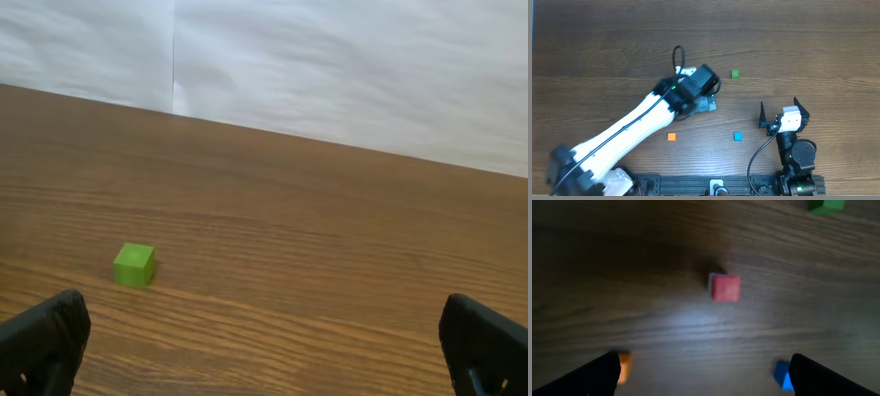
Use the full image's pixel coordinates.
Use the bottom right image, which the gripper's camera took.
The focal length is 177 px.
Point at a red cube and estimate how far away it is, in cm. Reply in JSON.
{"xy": [725, 288], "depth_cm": 17.6}
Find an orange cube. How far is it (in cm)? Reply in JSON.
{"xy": [625, 366], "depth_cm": 21.7}
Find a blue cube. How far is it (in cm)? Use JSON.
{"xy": [782, 375], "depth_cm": 24.9}
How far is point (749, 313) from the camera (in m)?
0.245
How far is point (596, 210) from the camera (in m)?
0.200
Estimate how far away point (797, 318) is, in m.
0.256
